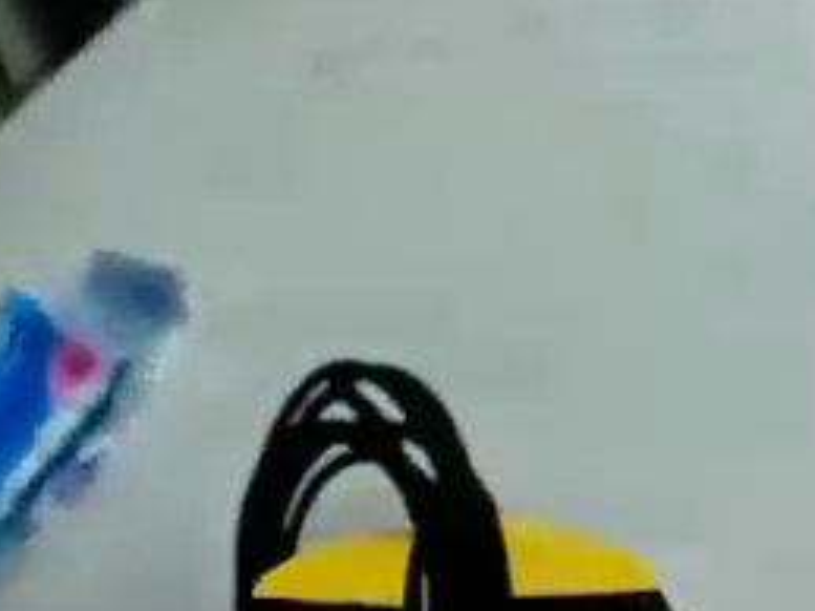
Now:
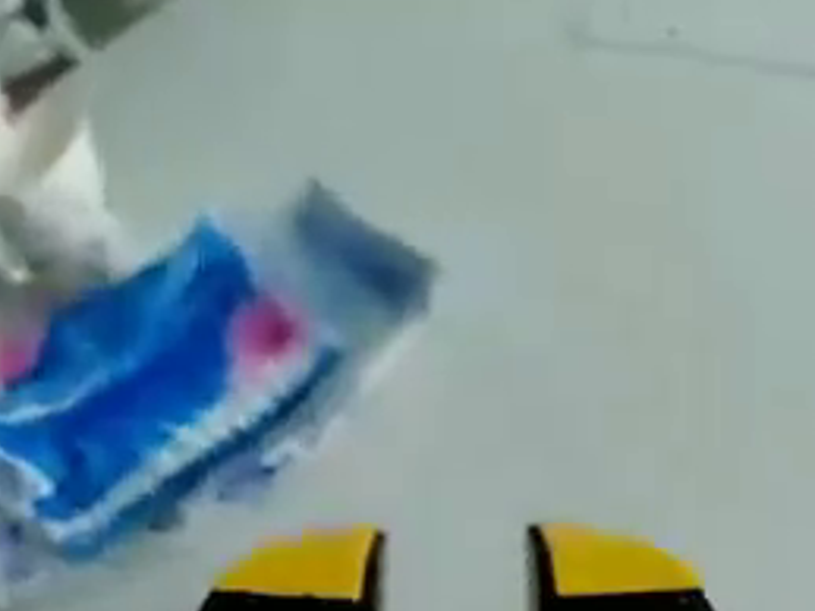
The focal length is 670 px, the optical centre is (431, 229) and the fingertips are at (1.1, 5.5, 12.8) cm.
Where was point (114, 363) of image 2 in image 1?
out of view
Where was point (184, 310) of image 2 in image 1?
[8, 361]
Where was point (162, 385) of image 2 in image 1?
[4, 424]
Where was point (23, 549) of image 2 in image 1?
out of view
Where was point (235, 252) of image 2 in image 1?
[37, 307]
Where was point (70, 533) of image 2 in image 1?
out of view
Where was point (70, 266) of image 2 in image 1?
out of view
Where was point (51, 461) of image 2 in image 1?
out of view
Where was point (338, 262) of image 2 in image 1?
[121, 299]
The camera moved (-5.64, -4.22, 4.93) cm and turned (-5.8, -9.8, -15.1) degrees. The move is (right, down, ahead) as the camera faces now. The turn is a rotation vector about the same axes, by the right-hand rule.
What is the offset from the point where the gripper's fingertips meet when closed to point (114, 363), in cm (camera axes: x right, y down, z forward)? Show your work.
Same point in image 1: out of view, so can't triangulate
Depth ≈ 21.7 cm
Right of the camera ≈ -11.3 cm
Down from the camera ≈ 4.8 cm
Offset = (right, down, depth) - fingertips = (-11.3, 4.8, 21.7) - (1.1, 5.5, 12.8) = (-12.4, -0.7, 8.9) cm
If I closed now, would that point be between the fingertips? no
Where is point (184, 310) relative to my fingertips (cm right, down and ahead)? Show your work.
Same point in image 1: (8, 361)
Lens distortion: large, but it mostly cancels out here
With the camera's turn undone = (8, 361) rotated by (5.8, 9.8, 15.1) degrees = (146, 195)
Parallax in y = 195 - 310 = -115 px
Pixels from centre = 195 - 229 = -34 px
Depth = (focal length · move down - pixels from centre · move ahead) / parallax = (670 · (-4.22) - (-34) · 4.93) / (-115) = (-2827.4 - (-167.62)) / (-115) = -2659.78 / (-115) = 23.1 cm
Right of the camera ≈ -9.0 cm
Down from the camera ≈ 3.0 cm
Offset = (right, down, depth) - fingertips = (-9.0, 3.0, 23.1) - (1.1, 5.5, 12.8) = (-10.1, -2.5, 10.3) cm
If I closed now, would that point be between the fingertips? no
